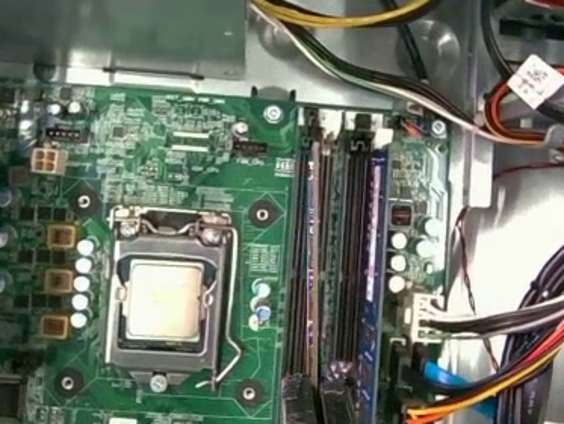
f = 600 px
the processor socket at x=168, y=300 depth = 25 centimeters
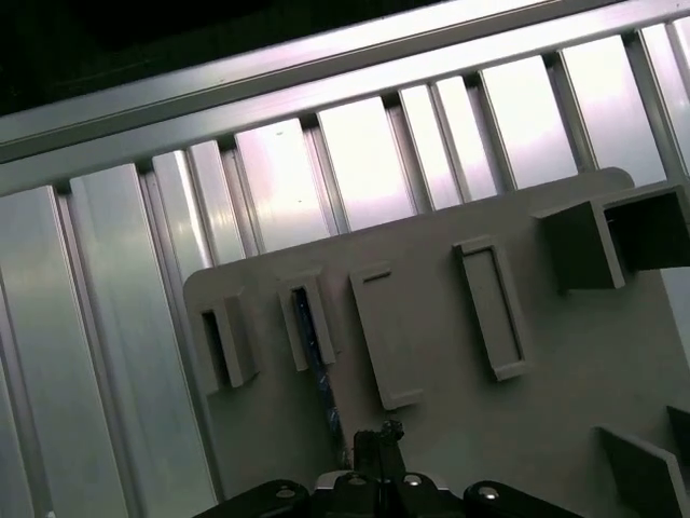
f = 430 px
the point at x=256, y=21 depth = 98 centimeters
